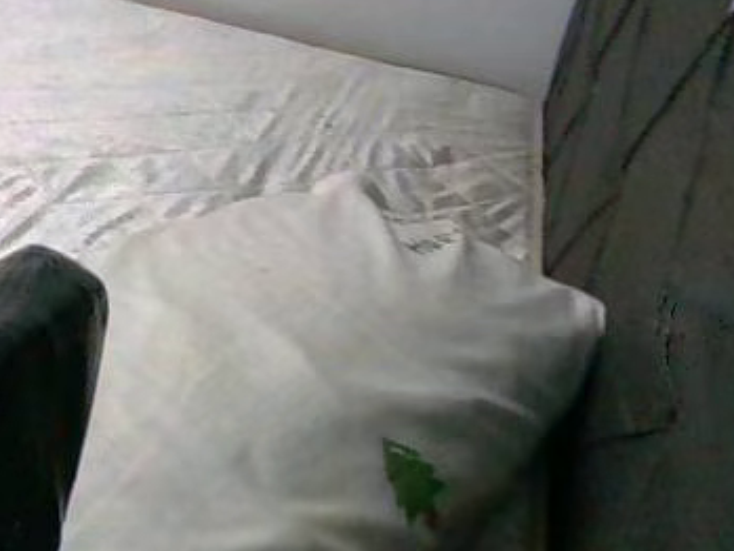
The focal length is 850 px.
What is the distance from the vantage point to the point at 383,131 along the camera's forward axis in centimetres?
113.9

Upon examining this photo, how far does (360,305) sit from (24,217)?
446 mm

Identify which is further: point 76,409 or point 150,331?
point 150,331

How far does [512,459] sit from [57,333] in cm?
48.7

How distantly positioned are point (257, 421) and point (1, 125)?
2.288 feet

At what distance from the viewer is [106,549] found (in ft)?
1.148

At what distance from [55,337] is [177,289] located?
428 millimetres

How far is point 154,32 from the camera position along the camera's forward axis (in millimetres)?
1304

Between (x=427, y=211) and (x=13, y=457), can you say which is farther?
(x=427, y=211)

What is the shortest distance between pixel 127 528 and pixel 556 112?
3.023 ft

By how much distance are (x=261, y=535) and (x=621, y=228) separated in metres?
0.387

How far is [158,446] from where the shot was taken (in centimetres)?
39.4

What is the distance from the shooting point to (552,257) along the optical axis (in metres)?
0.885

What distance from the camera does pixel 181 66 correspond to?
1.209 metres

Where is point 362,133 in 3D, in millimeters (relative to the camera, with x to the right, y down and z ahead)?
(-7, -185, 1122)

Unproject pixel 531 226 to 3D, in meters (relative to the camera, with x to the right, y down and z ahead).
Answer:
(0.185, -0.056, 0.989)

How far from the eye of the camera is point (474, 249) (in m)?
0.639

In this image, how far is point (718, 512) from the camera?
0.094m

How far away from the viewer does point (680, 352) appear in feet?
0.338

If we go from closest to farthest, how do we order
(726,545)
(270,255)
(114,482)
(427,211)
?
1. (726,545)
2. (114,482)
3. (270,255)
4. (427,211)

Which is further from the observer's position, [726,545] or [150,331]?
[150,331]

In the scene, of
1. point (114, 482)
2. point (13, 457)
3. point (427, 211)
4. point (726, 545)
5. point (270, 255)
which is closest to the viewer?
point (13, 457)

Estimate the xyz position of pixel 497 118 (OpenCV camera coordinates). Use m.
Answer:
(0.185, -0.224, 1.240)
